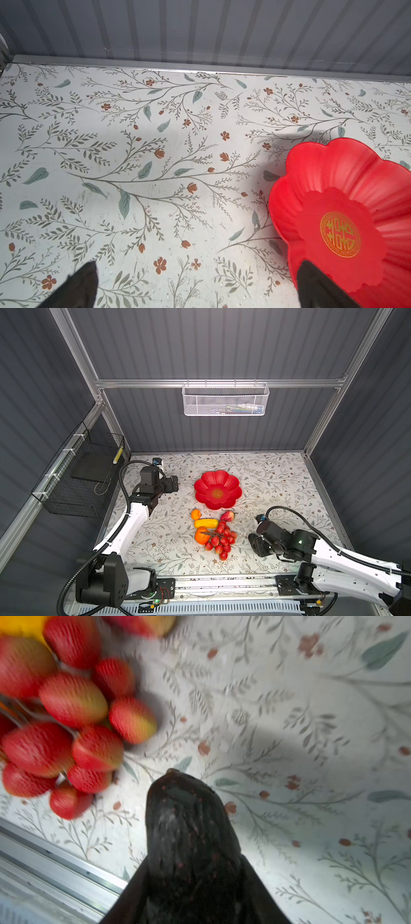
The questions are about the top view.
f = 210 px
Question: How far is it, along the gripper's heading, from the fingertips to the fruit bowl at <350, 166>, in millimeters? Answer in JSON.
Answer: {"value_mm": 222}

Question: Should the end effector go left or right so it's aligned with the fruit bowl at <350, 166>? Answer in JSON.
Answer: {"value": "right"}

